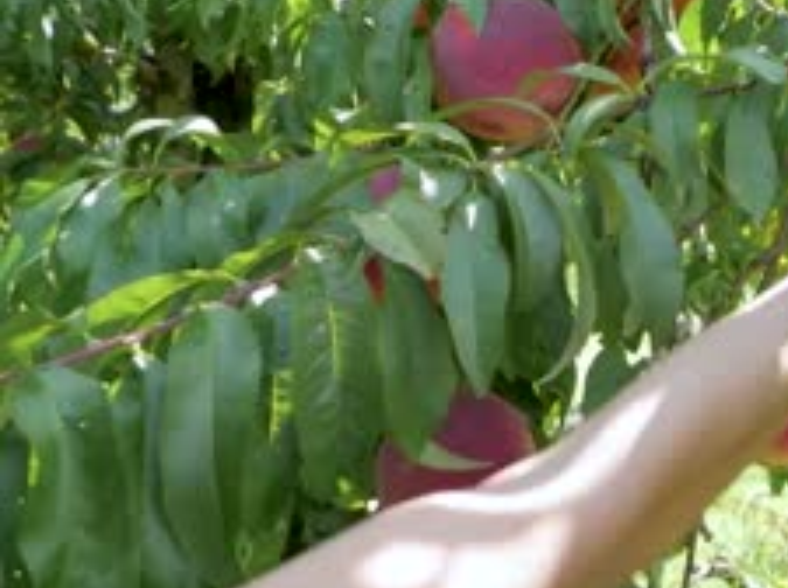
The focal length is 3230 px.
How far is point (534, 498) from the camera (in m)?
1.357
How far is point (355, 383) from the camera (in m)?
1.401
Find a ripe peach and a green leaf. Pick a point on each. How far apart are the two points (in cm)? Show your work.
Ripe peach: pixel (460, 439), depth ≈ 155.4 cm
Green leaf: pixel (211, 435), depth ≈ 135.5 cm
Gap in the image plane ≈ 8.4 cm
Depth gap = 155.4 − 135.5 = 19.9 cm
Straight-line distance = √(gap in the image plane² + depth gap²) = √(8.4² + 19.9²) = 21.6 cm
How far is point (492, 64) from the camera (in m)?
1.662
